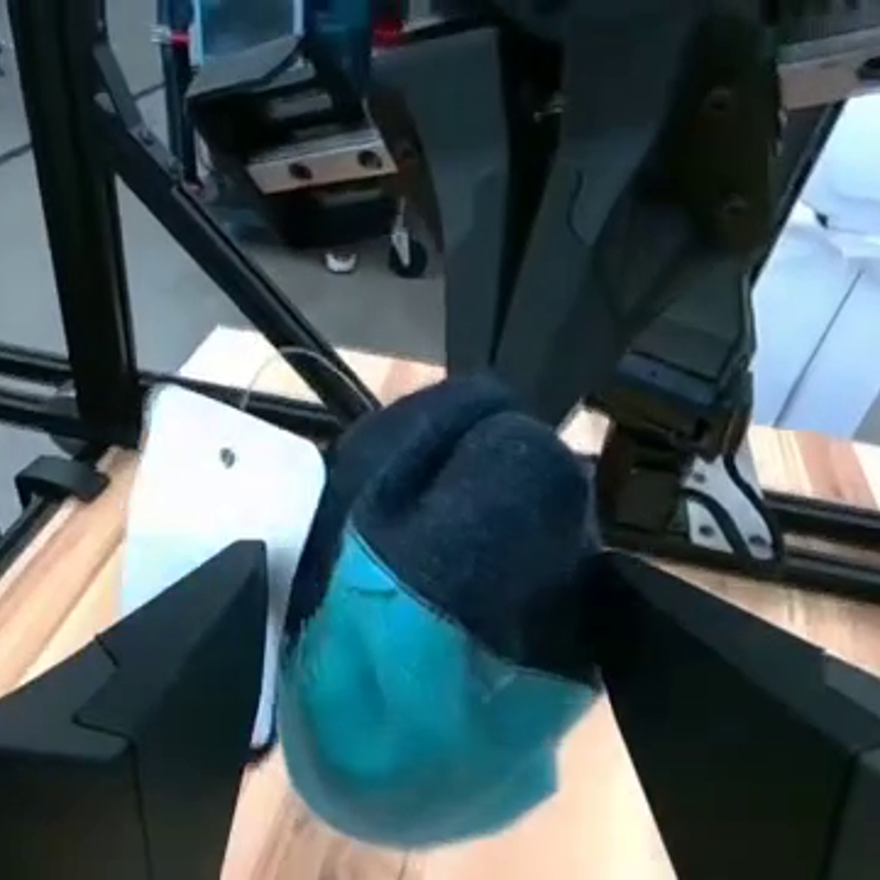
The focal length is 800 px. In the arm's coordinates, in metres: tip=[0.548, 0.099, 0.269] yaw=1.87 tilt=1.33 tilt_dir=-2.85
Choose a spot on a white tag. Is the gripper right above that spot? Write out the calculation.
White tag: pixel (228, 477)
Where the gripper would land: (437, 580)
Gap right in the image ~ -0.031 m
Gap up in the image ~ 0.016 m
Image right, in the arm's axes = (cos(yaw), sin(yaw)) = (cos(1.87), sin(1.87)) = (-0.295, 0.956)
Image up, in the arm's axes = (-sin(yaw), cos(yaw)) = (-0.956, -0.295)
Move = gap right * image right + gap up * image up = -0.031 * (-0.295, 0.956) + 0.016 * (-0.956, -0.295) = (-0.006, -0.034) m
Goal = tip + move = (0.548, 0.099) + (-0.006, -0.034) = (0.542, 0.065) m
Distance to move = sqrt((-0.006)**2 + (-0.034)**2) = 0.035 m
Lined up (within 0.02 m)? 0.035 >= 0.02, so no
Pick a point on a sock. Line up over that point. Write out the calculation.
Sock: pixel (436, 668)
Where the gripper would land: (437, 580)
Gap right in the image ~ -0.001 m
Gap up in the image ~ -0.018 m
Image right, in the arm's axes = (cos(yaw), sin(yaw)) = (cos(1.87), sin(1.87)) = (-0.295, 0.956)
Image up, in the arm's axes = (-sin(yaw), cos(yaw)) = (-0.956, -0.295)
Move = gap right * image right + gap up * image up = -0.001 * (-0.295, 0.956) + (-0.018) * (-0.956, -0.295) = (0.018, 0.004) m
Goal = tip + move = (0.548, 0.099) + (0.018, 0.004) = (0.566, 0.103) m
Distance to move = sqrt(0.018**2 + 0.004**2) = 0.018 m
Lined up before moving (within 0.02 m)? 0.018 < 0.02, so yes
